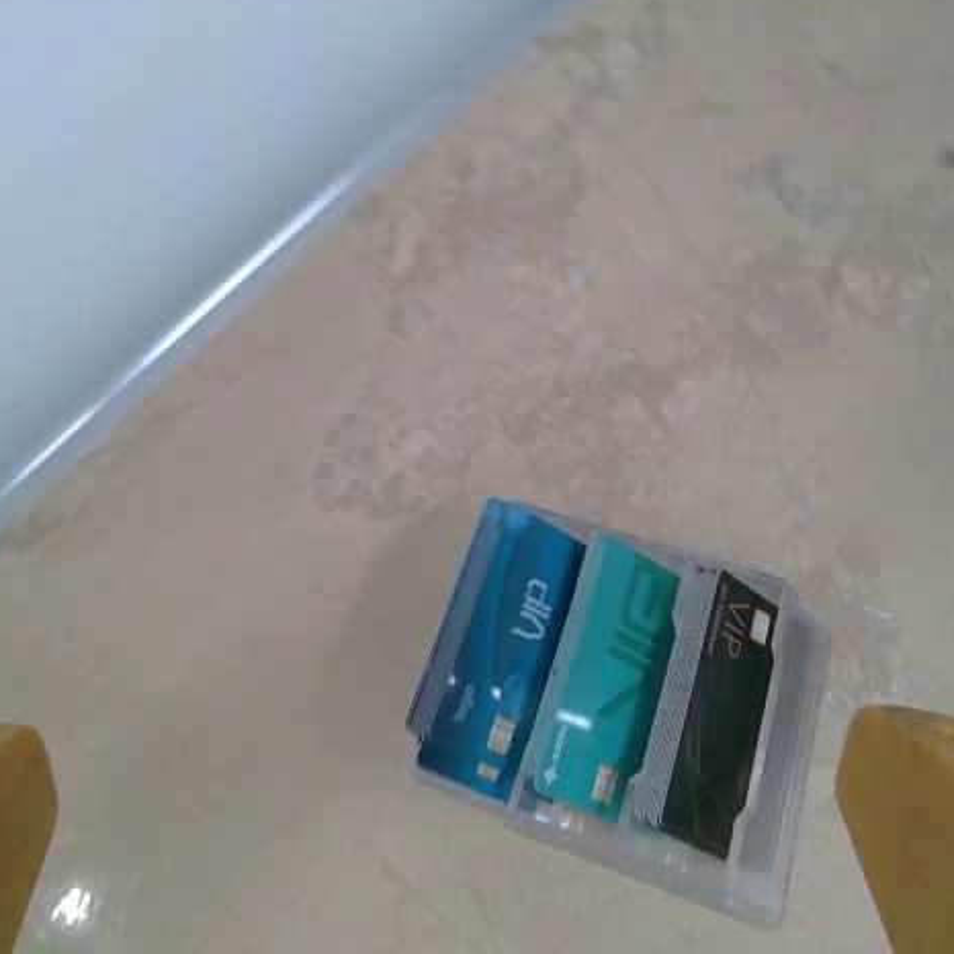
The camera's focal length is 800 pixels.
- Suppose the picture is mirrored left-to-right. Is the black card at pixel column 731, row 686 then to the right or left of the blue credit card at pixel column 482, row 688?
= left
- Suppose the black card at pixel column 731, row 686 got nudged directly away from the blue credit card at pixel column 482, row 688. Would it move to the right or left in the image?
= right
